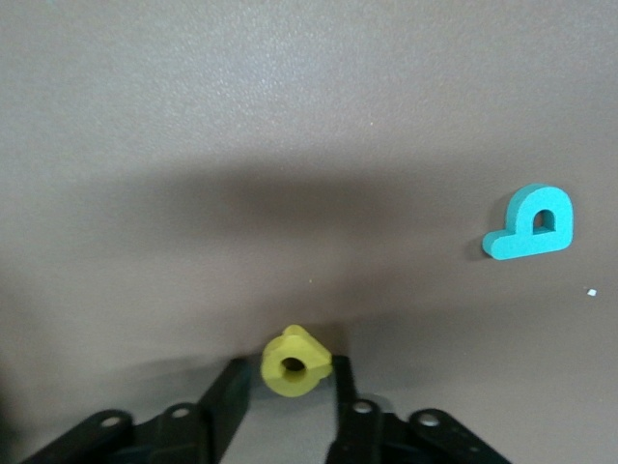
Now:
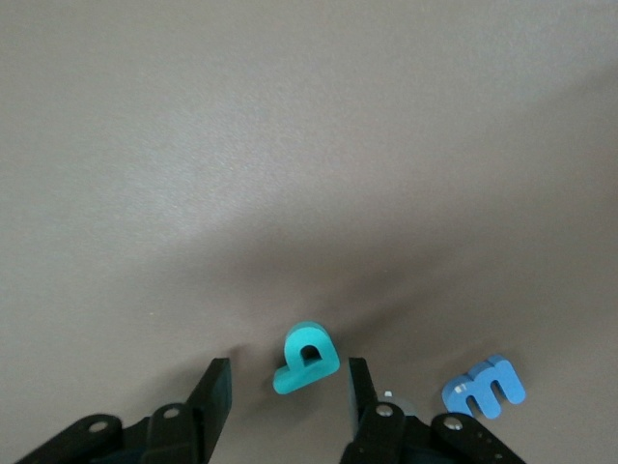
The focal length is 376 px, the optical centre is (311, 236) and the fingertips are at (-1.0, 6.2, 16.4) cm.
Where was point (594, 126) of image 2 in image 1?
out of view
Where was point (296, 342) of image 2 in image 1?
[532, 204]
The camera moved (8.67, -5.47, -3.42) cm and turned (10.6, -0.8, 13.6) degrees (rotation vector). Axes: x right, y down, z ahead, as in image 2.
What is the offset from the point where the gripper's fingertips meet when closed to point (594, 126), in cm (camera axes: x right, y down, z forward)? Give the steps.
Same point in image 1: out of view, so can't triangulate
Depth by eye ≈ 18.3 cm
Right of the camera = (x - centre x) * depth / focal length = (594 - 311) * 18.3 / 376 = 13.8 cm
Down from the camera = (y - centre y) * depth / focal length = (126 - 236) * 18.3 / 376 = -5.4 cm
From the fingertips = (right, down, depth) - fingertips = (13.8, -5.4, 18.3) - (-1.0, 6.2, 16.4) = (14.8, -11.6, 1.9) cm
Would closing now pinch that exact spot? no
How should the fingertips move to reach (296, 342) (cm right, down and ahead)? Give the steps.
Same point in image 1: (532, 204)
Lens distortion: small
With the camera's turn undone = (532, 204) rotated by (-10.6, 0.8, -13.6) degrees = (531, 221)
Disparity in x = 531 - 296 = 235 px
Pixels from centre = 531 - 311 = 220 px
Depth = (focal length * move right - pixels from centre * move ahead) / disparity = (376 * 8.67 - 220 * (-3.42)) / 235 = (3259.92 - (-752.4)) / 235 = 4012.32 / 235 = 17.1 cm
Right of the camera = (x - centre x) * depth / focal length = (296 - 311) * 17.1 / 376 = -0.7 cm
Down from the camera = (y - centre y) * depth / focal length = (342 - 236) * 17.1 / 376 = 4.8 cm
From the fingertips = (right, down, depth) - fingertips = (-0.7, 4.8, 17.1) - (-1.0, 6.2, 16.4) = (0.3, -1.4, 0.7) cm
Would closing now pinch that exact spot? maybe
